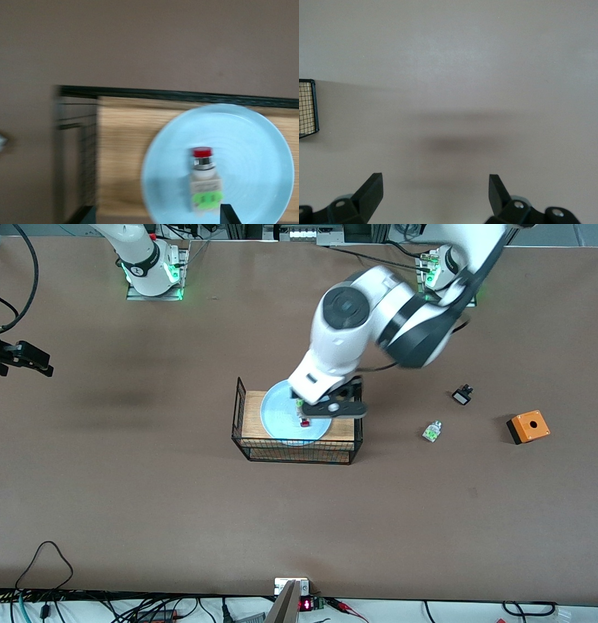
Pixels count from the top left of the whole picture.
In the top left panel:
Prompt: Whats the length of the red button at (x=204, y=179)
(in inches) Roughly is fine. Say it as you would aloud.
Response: Three inches.

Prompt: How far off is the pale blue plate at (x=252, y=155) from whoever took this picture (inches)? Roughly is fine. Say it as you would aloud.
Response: Eleven inches.

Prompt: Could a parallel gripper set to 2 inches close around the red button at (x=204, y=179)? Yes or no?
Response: Yes.

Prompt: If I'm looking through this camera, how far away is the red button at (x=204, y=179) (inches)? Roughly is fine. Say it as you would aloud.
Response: Ten inches.

